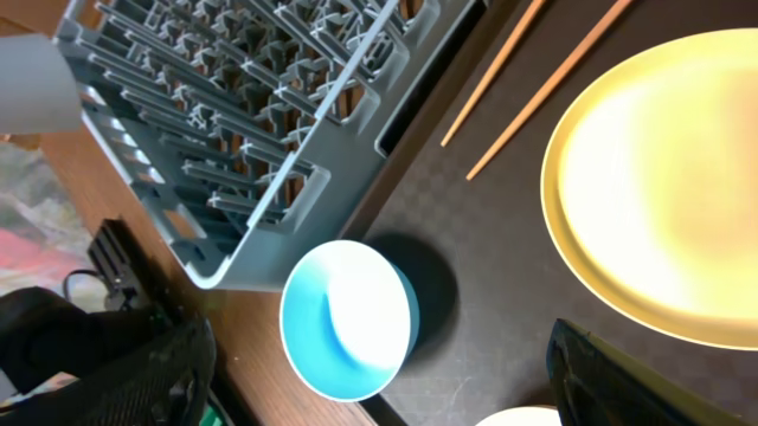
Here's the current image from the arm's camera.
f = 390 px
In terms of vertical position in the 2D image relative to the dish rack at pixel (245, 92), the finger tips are further down.
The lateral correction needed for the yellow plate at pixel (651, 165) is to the right.
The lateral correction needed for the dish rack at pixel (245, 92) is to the left.
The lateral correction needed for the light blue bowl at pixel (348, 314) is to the left.
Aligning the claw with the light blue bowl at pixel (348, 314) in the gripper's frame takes 25 mm to the left and 152 mm down.
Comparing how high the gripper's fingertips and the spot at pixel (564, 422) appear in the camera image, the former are higher.
